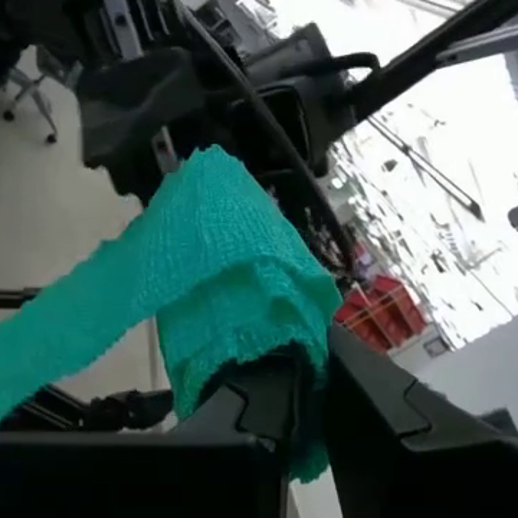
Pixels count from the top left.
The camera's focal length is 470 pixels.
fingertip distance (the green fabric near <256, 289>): 2.4 centimetres
